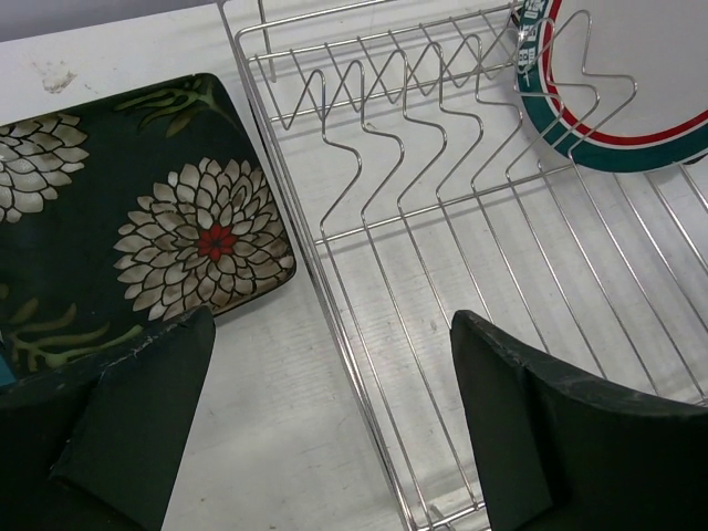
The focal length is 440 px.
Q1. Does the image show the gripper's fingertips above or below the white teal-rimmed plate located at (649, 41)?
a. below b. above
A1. a

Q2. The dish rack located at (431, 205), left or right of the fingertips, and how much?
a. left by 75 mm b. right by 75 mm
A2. b

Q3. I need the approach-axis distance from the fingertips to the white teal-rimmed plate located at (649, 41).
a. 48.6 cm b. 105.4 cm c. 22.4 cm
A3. c

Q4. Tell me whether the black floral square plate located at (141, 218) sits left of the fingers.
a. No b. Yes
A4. b

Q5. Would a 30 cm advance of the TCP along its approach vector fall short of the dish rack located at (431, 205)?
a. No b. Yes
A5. a

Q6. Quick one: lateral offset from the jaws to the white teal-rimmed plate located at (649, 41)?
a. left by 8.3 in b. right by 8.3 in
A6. b

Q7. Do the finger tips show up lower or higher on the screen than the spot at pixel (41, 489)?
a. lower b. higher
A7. b

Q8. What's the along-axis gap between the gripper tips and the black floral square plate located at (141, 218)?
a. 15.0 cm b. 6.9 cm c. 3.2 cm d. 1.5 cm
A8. a

